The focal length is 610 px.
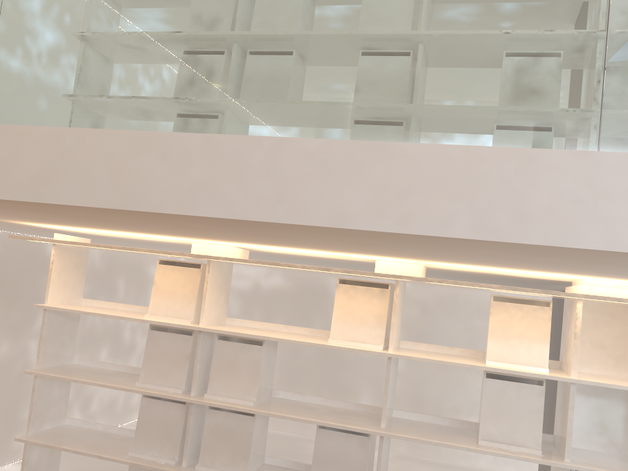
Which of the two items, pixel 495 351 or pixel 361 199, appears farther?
pixel 495 351

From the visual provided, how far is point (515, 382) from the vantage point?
2.58 m

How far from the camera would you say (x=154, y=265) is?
6770 millimetres

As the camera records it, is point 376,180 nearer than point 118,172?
Yes

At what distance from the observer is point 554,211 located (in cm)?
140

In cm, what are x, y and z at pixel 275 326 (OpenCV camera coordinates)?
(-19, 46, 311)

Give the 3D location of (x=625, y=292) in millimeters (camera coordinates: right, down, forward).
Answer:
(1227, 227, 2439)

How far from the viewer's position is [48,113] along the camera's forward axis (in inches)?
74.5

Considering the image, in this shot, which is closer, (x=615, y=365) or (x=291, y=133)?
(x=291, y=133)

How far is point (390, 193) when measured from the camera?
1493 mm

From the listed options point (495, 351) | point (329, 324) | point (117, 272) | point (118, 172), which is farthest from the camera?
point (329, 324)

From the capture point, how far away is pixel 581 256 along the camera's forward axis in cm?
157

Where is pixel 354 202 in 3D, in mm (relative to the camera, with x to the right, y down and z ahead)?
(99, -80, 1513)

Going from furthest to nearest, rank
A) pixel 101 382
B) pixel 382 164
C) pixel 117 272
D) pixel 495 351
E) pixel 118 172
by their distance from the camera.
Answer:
pixel 117 272
pixel 101 382
pixel 495 351
pixel 118 172
pixel 382 164

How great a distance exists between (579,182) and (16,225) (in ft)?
9.99

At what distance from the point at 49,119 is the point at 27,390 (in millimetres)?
3767

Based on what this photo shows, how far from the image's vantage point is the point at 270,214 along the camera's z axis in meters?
1.56

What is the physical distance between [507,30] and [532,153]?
0.36 metres

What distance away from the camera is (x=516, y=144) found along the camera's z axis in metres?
1.54

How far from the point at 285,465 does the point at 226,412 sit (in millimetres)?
433

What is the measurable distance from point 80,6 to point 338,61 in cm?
86

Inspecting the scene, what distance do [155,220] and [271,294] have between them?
207 inches

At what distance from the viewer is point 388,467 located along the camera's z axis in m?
5.99
